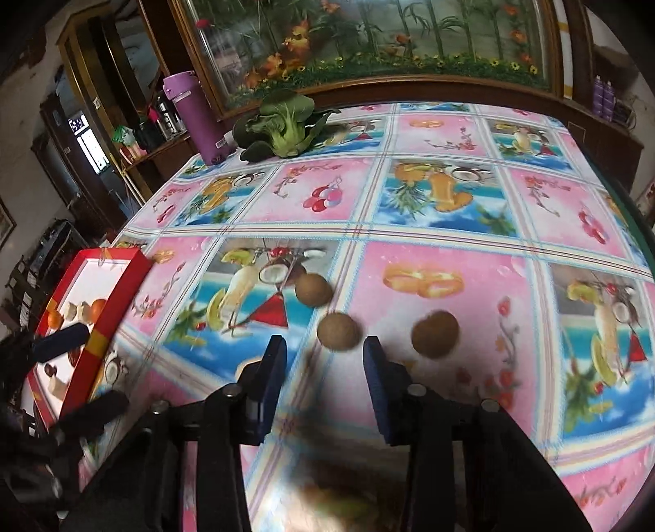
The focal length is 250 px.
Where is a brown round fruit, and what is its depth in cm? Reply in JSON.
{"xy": [315, 292], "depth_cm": 14.9}
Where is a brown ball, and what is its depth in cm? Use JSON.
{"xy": [339, 333], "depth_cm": 12.7}
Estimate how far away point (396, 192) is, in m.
0.217
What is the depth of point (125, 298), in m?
0.216
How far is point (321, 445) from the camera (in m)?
0.106
